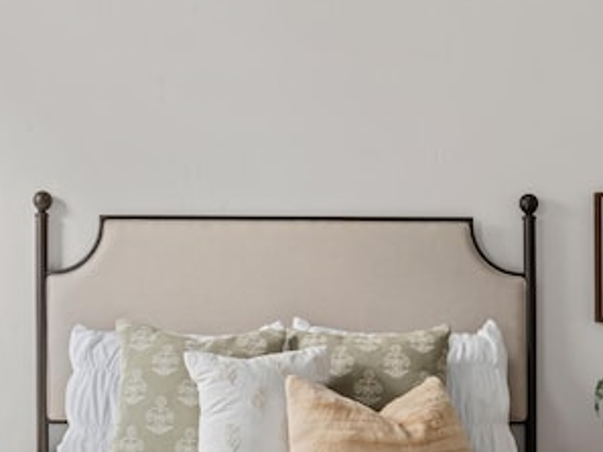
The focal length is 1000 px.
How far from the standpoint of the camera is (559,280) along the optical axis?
10.9 ft

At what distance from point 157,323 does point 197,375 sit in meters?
0.56

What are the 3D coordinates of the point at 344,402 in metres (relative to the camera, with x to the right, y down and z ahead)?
(0.11, 0.45, 2.52)

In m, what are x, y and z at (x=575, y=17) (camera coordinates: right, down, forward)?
(0.91, -0.69, 3.35)

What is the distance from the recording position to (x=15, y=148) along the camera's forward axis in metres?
3.31

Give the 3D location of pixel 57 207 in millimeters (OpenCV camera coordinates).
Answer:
(-796, -58, 3297)

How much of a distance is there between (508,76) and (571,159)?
1.13 feet

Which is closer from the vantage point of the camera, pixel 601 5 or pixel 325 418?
pixel 325 418

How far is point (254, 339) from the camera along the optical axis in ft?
9.50

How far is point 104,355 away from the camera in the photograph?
10.0ft

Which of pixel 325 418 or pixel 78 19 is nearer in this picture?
pixel 325 418

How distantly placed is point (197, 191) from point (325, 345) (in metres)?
0.75

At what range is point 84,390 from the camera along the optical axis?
9.91ft

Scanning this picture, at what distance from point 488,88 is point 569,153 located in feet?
1.13

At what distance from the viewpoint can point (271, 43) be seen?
131 inches

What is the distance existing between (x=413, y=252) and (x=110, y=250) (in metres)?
0.98

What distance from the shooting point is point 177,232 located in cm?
325

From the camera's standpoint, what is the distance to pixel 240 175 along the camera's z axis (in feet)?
10.8

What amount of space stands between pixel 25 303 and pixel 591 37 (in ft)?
6.76

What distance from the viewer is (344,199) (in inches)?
130
